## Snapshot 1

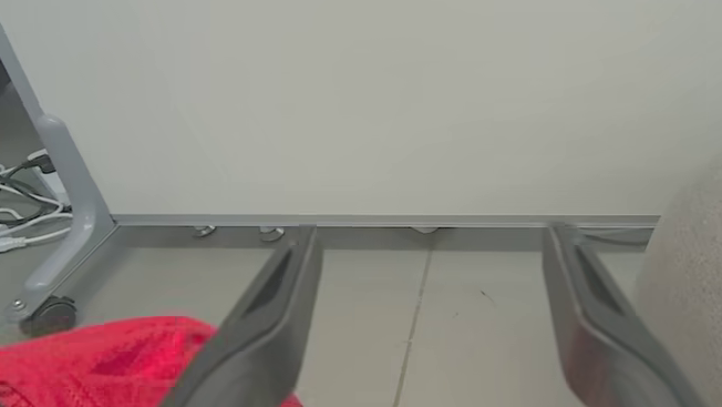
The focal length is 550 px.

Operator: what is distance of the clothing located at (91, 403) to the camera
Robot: 210 millimetres
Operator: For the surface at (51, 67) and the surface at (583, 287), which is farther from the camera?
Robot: the surface at (51, 67)
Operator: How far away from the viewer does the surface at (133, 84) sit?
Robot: 701 millimetres
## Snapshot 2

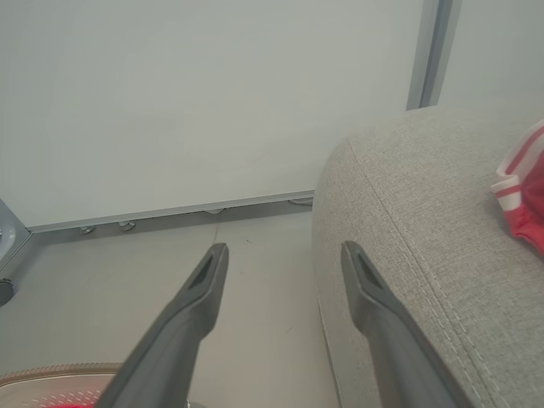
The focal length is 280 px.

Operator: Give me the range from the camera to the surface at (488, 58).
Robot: 532 millimetres
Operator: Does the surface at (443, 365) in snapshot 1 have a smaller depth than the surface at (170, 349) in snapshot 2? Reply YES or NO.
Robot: NO
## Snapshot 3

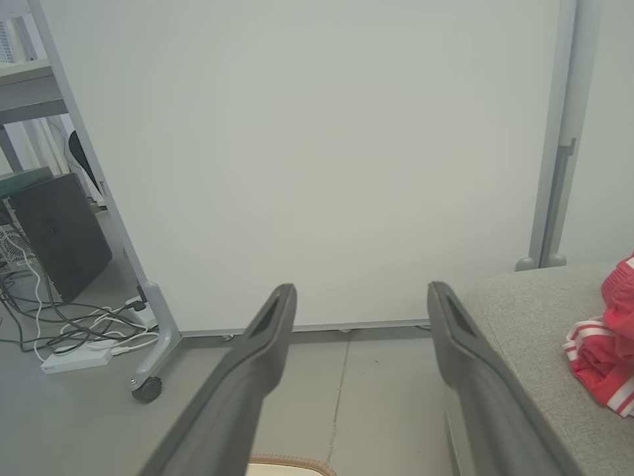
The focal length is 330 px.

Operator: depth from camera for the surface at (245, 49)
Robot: 628 millimetres
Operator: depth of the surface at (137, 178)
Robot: 769 millimetres
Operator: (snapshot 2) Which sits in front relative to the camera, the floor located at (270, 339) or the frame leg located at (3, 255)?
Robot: the floor
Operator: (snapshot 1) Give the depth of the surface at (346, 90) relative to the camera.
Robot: 651 millimetres
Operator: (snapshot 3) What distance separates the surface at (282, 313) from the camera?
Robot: 95 millimetres
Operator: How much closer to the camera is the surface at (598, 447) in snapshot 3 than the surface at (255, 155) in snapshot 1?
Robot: 523 millimetres
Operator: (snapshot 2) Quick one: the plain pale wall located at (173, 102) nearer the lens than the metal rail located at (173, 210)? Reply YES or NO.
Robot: YES
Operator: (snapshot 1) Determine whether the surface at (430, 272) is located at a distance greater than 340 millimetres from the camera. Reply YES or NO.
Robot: YES
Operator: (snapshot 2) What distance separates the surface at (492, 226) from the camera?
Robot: 152 millimetres
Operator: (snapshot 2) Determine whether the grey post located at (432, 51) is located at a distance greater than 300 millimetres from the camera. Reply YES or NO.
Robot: YES
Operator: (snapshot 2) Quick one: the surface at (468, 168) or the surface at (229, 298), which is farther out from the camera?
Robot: the surface at (229, 298)
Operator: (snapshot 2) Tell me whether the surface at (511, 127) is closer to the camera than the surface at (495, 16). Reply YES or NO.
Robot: YES
